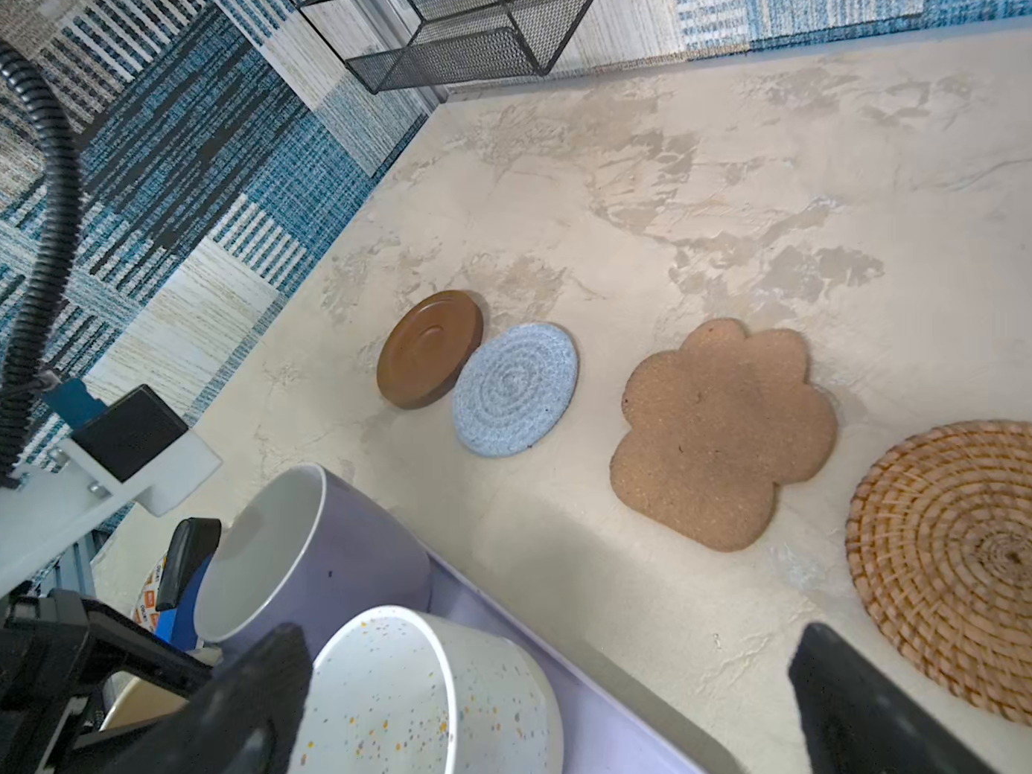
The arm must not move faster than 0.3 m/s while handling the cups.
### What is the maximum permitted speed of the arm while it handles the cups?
0.3 m/s

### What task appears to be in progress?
The task appears to involve arranging cups and coasters.

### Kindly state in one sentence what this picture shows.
The picture shows several coasters and mats on a pale surface, with cups and parts of a mechanical device in the lower left.

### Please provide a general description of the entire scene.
A pale, mottled surface holds a round brown disc, a round grey-blue coaster, a flower-shaped brown coaster and a round woven mat. In the lower left are a lavender cup and a white speckled cup, near black and white mechanical parts. A black mesh holder stands at the top, and a blue, white and grey patterned textile lies beyond the surface.

### Measure the straight-line distance from the lavender cup at (340,549) to the flower coaster at (721,434). Answer in cm. Leave out the unit.
20.7

